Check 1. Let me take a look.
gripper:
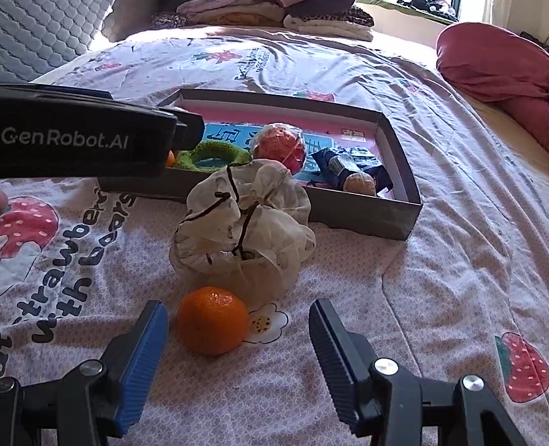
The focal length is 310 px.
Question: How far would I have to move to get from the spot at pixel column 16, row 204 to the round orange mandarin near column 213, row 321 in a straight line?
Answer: Approx. 9.8 inches

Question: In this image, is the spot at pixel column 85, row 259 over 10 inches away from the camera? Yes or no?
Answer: No

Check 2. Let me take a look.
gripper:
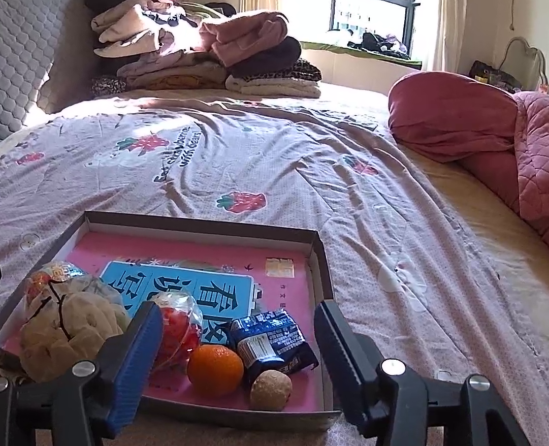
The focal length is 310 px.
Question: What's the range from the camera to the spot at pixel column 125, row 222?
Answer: Approx. 14.2 inches

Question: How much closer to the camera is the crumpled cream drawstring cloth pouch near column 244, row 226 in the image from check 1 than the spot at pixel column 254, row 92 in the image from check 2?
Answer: 37.2 inches

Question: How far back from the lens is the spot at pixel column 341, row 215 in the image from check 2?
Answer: Approx. 18.1 inches

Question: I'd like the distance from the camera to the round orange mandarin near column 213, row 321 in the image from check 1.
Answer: Approx. 6.3 inches

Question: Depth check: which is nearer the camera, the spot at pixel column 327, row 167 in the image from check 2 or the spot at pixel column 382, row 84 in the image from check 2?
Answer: The spot at pixel column 327, row 167 in the image from check 2

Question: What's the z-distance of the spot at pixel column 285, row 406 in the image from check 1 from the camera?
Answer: Approx. 6.0 inches

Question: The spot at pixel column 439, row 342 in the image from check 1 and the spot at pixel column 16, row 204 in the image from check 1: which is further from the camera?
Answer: The spot at pixel column 16, row 204 in the image from check 1

